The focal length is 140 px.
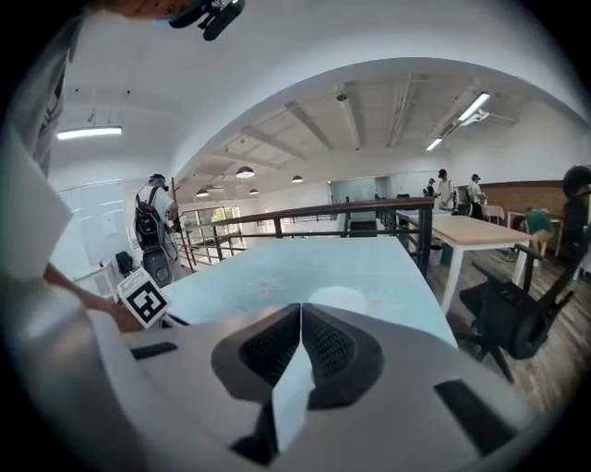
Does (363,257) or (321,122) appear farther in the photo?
(321,122)

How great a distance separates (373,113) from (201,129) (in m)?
4.404

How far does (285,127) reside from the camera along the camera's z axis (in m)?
3.796

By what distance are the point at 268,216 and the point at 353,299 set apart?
3.902 ft

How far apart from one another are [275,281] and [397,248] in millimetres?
611

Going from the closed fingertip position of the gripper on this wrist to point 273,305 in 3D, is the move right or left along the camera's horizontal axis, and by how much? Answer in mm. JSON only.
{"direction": "left", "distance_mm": 69}

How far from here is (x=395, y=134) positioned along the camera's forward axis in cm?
366.3

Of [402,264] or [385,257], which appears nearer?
[402,264]

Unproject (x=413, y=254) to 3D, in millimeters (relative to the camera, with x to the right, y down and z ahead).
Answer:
(848, 158, 878)

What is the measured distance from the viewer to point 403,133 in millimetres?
3692

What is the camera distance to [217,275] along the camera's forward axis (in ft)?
1.938

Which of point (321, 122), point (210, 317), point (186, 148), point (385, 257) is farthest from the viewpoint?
point (321, 122)

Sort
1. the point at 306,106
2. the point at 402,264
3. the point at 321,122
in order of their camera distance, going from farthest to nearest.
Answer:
1. the point at 321,122
2. the point at 306,106
3. the point at 402,264

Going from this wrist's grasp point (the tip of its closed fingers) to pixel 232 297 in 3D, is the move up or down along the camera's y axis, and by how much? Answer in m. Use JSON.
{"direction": "down", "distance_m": 0.159}

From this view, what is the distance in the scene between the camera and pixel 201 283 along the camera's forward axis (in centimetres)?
51.5

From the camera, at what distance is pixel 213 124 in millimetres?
1411

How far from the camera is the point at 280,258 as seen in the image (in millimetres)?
729

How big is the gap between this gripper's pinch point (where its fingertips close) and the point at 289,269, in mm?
490

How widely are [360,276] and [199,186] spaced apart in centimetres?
723.2

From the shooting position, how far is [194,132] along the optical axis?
167.6 centimetres

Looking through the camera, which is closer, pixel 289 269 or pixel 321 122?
pixel 289 269

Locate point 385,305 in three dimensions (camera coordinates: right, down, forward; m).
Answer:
(0.209, 0.177, 0.290)

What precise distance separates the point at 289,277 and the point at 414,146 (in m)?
6.928

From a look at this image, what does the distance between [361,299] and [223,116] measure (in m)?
2.212

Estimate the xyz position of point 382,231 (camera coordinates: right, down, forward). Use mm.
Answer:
(624, -16, 972)

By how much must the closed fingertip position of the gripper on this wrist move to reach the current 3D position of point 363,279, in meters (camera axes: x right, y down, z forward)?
(0.213, 0.098, 0.317)

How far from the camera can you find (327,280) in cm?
45.6
